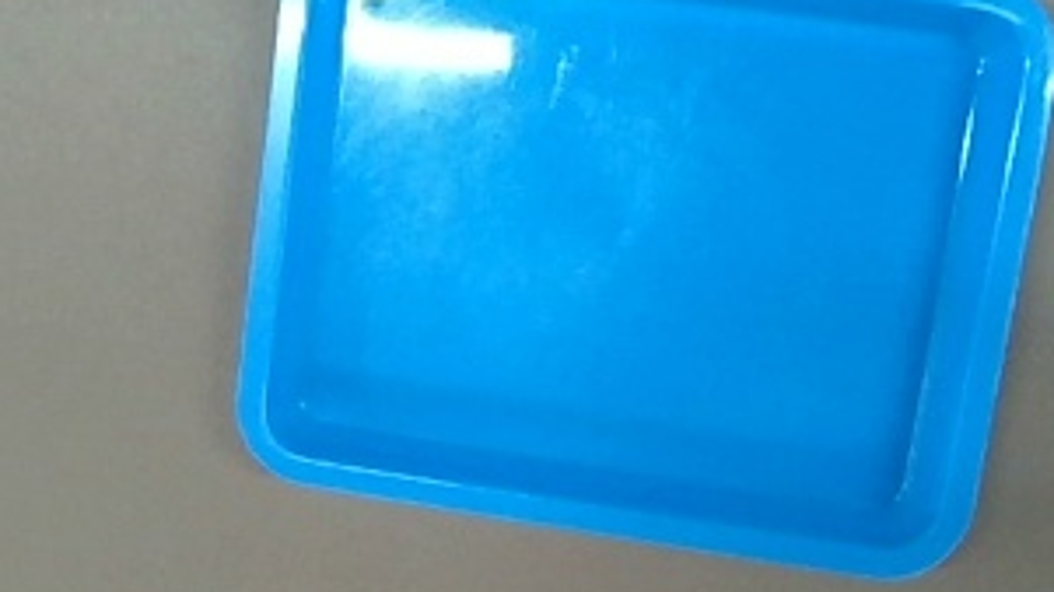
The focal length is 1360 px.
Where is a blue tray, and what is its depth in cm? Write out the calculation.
Position in the image: (642, 225)
Endpoints: (263, 184), (1012, 288)
Size in pixels = √((1012 − 263)² + (288 − 184)²) = 756 px
Actual size ≈ 33.1 cm
Distance from the camera = focal length × actual size / size in pixels = 1360 × 33.1 / 756 = 59.5 cm
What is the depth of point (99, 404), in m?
0.666
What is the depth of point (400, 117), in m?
0.631
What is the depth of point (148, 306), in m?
0.657
